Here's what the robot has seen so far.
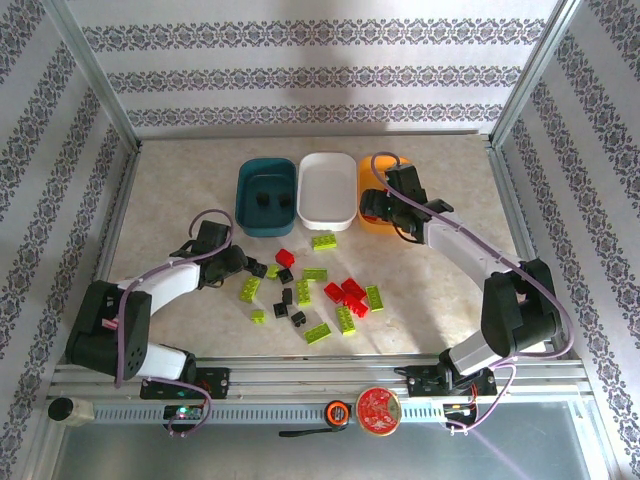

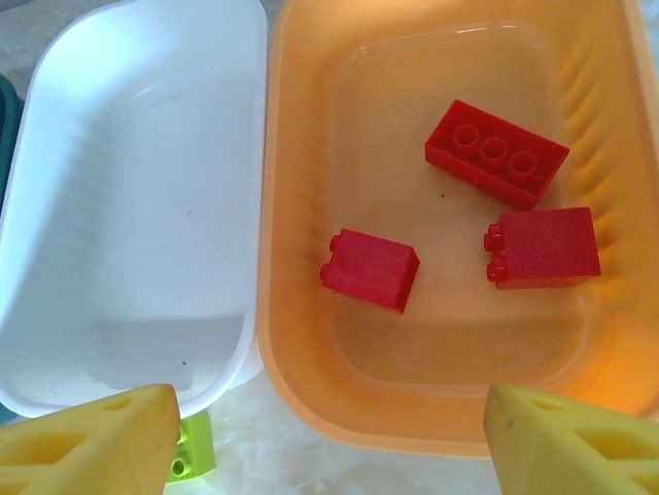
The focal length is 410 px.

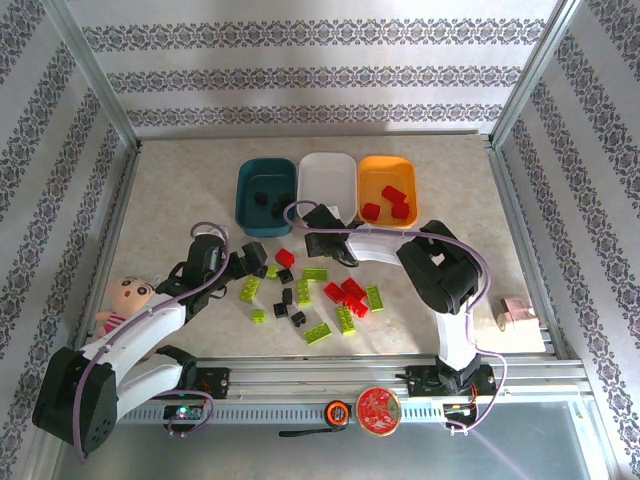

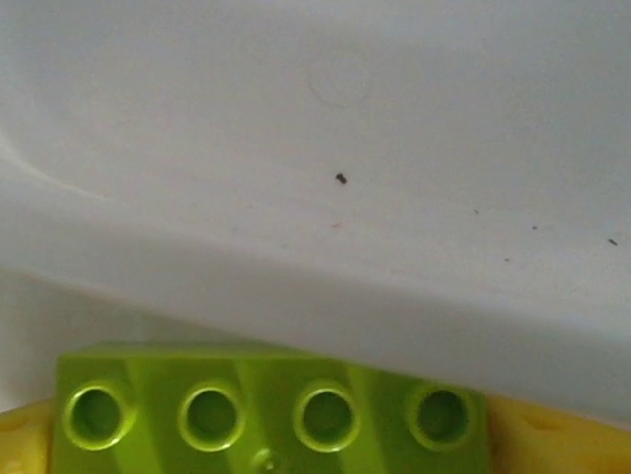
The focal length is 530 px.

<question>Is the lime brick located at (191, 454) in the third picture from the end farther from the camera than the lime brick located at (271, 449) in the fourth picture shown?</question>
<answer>Yes.</answer>
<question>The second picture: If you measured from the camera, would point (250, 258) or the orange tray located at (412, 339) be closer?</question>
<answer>Point (250, 258).</answer>
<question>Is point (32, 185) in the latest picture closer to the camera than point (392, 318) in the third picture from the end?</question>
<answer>Yes.</answer>
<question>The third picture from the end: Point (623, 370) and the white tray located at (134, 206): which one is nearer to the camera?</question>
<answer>Point (623, 370).</answer>
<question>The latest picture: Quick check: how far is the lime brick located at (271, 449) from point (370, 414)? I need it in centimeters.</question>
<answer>About 1.5 centimetres.</answer>
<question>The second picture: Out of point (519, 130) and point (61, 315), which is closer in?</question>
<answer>Point (519, 130).</answer>
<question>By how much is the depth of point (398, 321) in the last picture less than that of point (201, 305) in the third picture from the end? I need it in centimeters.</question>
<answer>15.8 centimetres.</answer>
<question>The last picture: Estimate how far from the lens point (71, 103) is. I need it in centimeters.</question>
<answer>About 9.5 centimetres.</answer>
